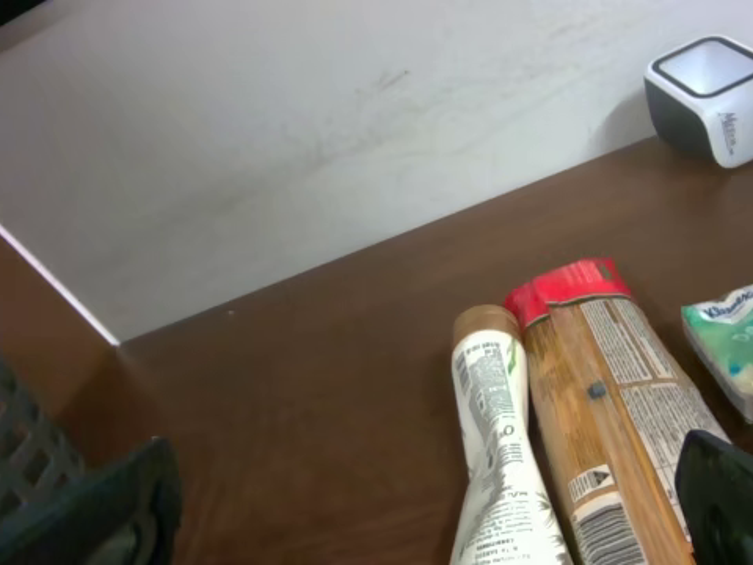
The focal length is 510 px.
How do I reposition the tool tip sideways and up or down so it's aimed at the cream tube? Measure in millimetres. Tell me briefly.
You'd go 34 mm to the right and 119 mm down.
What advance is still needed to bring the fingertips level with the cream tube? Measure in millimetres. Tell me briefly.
Approximately 81 mm.
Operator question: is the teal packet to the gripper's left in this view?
No.
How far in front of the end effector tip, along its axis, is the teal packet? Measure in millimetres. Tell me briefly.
Around 157 mm forward.
